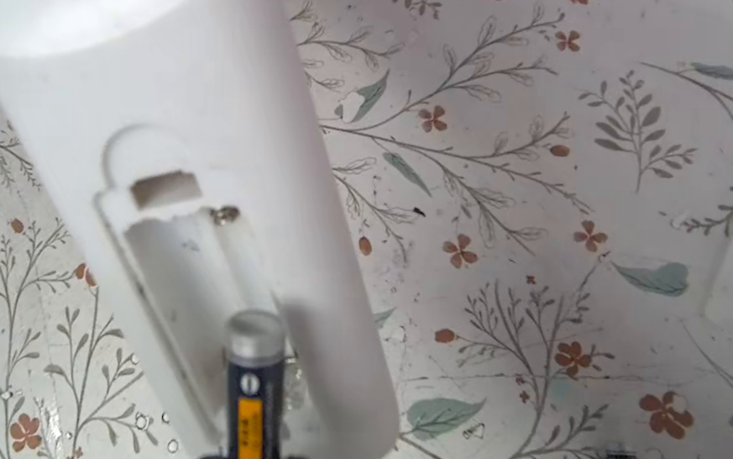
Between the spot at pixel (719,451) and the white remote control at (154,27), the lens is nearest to the white remote control at (154,27).
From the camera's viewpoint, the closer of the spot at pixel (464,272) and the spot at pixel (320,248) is the spot at pixel (320,248).
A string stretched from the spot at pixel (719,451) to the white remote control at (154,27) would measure 25.9 centimeters.
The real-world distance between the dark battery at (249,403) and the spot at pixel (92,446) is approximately 20.2 centimeters.
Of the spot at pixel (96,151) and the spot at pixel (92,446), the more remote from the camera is the spot at pixel (92,446).
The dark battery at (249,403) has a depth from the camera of 8.7 centimeters.
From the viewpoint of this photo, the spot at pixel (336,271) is 9.6 centimeters away.
